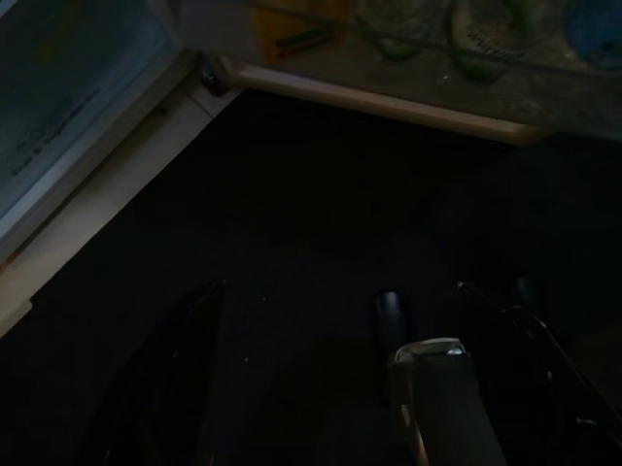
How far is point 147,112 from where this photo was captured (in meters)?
0.57

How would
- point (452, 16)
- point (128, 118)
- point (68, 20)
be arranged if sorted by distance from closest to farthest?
point (452, 16), point (68, 20), point (128, 118)

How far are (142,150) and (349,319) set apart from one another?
407mm

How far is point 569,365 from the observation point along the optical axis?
71mm

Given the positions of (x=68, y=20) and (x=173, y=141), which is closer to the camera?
(x=68, y=20)

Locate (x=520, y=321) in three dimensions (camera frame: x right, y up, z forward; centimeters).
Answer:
(4.3, -1.9, 8.1)

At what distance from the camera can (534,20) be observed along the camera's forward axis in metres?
0.22

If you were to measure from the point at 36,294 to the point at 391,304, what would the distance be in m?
0.53

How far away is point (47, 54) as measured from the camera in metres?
0.41

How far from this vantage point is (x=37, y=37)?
378 mm

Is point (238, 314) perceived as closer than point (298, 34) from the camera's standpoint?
No

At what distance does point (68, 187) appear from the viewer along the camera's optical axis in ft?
1.86

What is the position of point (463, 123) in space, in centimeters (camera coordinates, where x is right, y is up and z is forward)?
(21.1, 15.3, 55.7)

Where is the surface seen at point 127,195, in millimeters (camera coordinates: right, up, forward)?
(-284, 56, 602)

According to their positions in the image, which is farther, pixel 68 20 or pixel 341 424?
pixel 341 424

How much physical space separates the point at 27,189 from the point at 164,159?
0.599 ft

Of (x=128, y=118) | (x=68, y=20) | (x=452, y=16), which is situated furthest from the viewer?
(x=128, y=118)

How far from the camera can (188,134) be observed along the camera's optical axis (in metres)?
0.61

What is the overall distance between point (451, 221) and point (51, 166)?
574mm

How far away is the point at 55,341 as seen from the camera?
23.17 inches

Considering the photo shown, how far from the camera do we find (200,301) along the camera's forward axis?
3.54 inches

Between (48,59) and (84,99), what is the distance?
8.0 cm

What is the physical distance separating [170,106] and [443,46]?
472mm
